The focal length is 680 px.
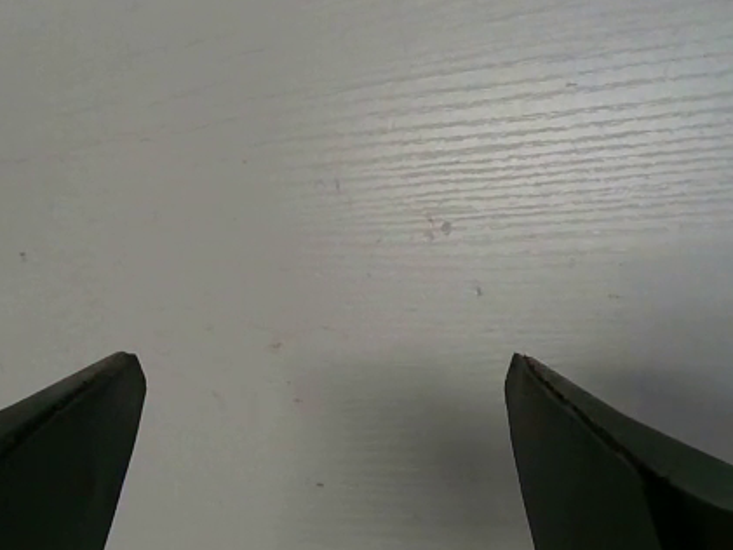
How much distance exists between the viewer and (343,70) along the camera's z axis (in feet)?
0.760

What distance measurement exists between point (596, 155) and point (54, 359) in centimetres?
22.9

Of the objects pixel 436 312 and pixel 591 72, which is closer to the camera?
pixel 591 72

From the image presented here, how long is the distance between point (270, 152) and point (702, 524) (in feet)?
0.655

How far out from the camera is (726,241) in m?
0.192

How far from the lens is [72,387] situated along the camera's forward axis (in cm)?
11.9

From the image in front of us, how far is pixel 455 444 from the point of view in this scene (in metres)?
0.223

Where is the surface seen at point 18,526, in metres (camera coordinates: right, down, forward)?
(-0.049, 0.035, 0.093)

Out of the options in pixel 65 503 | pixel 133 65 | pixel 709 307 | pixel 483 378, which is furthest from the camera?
pixel 133 65

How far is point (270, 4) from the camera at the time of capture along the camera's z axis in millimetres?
241

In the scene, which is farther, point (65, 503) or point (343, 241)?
point (343, 241)

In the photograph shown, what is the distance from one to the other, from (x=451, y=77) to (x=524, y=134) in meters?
0.030

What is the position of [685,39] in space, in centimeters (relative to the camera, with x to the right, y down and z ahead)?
(8.9, -6.6, 19.3)

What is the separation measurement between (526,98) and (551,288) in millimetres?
58

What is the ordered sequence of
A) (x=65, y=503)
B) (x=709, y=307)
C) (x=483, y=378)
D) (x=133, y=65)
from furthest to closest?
(x=133, y=65) > (x=483, y=378) > (x=709, y=307) > (x=65, y=503)

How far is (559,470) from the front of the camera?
0.114 m

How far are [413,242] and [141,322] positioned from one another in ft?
0.384

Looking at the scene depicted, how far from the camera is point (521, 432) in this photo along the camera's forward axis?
0.139 metres

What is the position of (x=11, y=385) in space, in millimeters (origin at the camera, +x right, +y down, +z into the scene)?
(-159, 49, 298)

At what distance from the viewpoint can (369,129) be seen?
0.229 metres

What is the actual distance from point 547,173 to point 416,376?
7.7cm

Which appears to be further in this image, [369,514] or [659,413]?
[369,514]

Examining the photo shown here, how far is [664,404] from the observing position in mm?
199
